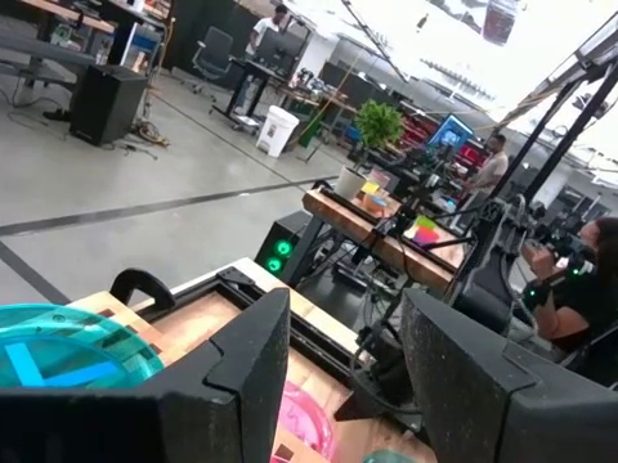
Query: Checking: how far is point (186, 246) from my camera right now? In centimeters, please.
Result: It's roughly 262.0 cm from the lens.
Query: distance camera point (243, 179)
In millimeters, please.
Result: It's 4371 mm away.
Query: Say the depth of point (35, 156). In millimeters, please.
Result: The camera is 2725 mm from point (35, 156).
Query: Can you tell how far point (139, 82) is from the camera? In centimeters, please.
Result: Maybe 357.9 cm.
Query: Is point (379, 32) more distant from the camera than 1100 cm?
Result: no
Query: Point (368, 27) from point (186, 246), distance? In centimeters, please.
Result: Looks like 403.7 cm.
